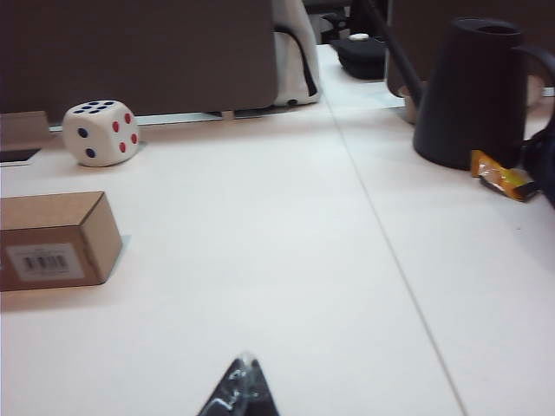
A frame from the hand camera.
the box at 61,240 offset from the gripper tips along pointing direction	21 cm
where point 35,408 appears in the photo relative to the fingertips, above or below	below
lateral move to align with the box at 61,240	19 cm to the left
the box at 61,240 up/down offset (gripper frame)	12 cm down
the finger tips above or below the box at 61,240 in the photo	below
